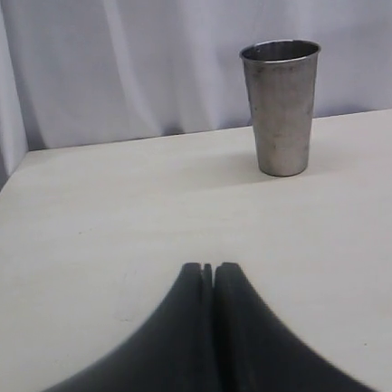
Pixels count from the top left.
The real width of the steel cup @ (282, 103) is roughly 7.3 cm.
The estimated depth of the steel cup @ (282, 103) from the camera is 48.5 cm.
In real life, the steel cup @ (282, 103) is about 15.8 cm long.
